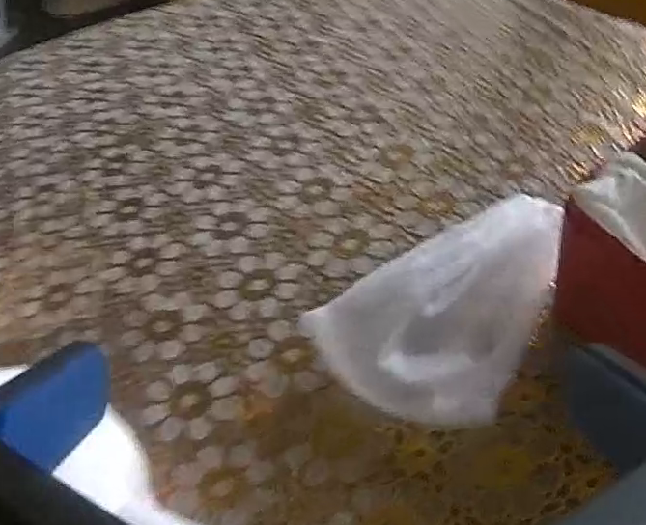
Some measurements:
(1) How far does the spot at pixel (244, 92) lie from the point of view of this shot?
A. 439 millimetres
B. 632 millimetres
C. 305 millimetres
Solution: A. 439 millimetres
(2) What's the camera depth reading for the spot at pixel (257, 501)?
A. 258 millimetres
B. 540 millimetres
Solution: A. 258 millimetres
(3) How much distance lies between the spot at pixel (118, 511) and the spot at pixel (257, 501), point to point?
A. 60 millimetres
B. 110 millimetres
Solution: A. 60 millimetres
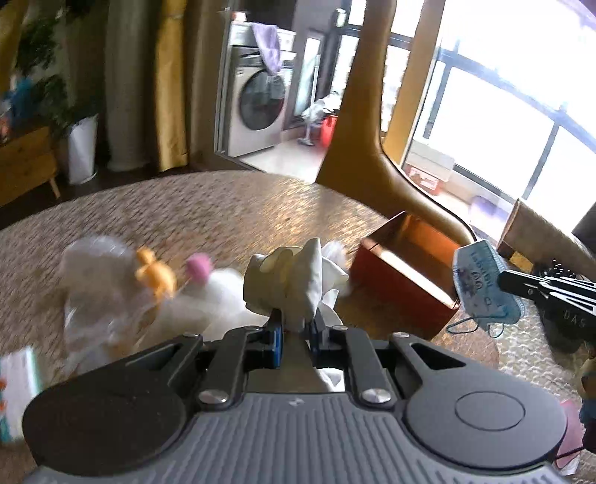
(4) How far does the spot at pixel (311, 61) lie from the point of view of this shot?
A. 1297 millimetres
B. 809 millimetres
C. 2080 millimetres
D. 504 millimetres
Solution: C. 2080 millimetres
(5) What's the camera depth reading for the spot at pixel (503, 119)?
A. 371 millimetres
B. 784 millimetres
C. 1659 millimetres
Solution: C. 1659 millimetres
(6) How much distance lies between the spot at pixel (108, 125) and the spot at pixel (98, 123), point to point?
A. 202 millimetres
B. 99 millimetres
Solution: B. 99 millimetres
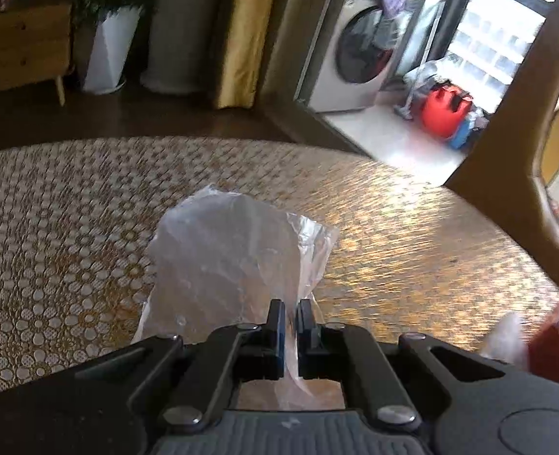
(7) How far does the spot at pixel (515, 89) lie from the point of view of this shot?
A. 1327 millimetres
B. 2630 millimetres
C. 670 millimetres
D. 338 millimetres
Solution: C. 670 millimetres
(8) What's the camera depth reading for the spot at pixel (56, 153)?
A. 405 millimetres
B. 238 millimetres
Solution: A. 405 millimetres
(9) How much distance lies between the spot at pixel (56, 153) and the spot at pixel (120, 56), point to point?
A. 1229 millimetres
B. 623 millimetres
Solution: A. 1229 millimetres
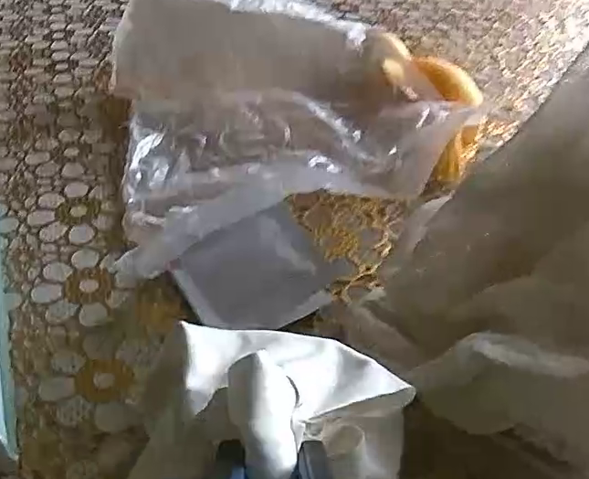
(10) How far does the spot at pixel (232, 274) lie from the point of view of this shot?
A. 391 millimetres
B. 246 millimetres
Solution: B. 246 millimetres
(11) What's the camera depth reading for the spot at pixel (258, 265)?
A. 247 millimetres
B. 501 millimetres
C. 122 millimetres
Solution: A. 247 millimetres
(12) How much distance lies between the spot at pixel (364, 190) and the spot at pixel (232, 274), point to point?
A. 60 millimetres
B. 35 millimetres
Solution: A. 60 millimetres
